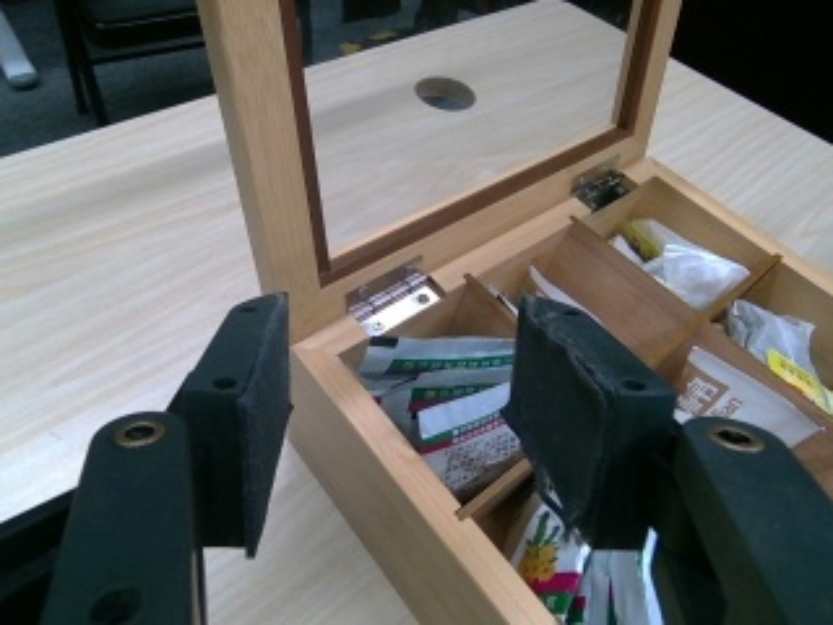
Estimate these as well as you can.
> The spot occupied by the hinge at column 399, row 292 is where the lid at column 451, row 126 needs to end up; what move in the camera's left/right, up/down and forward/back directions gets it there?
0.021 metres left, then 0.066 metres down, then 0.001 metres back.
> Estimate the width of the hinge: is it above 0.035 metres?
No.
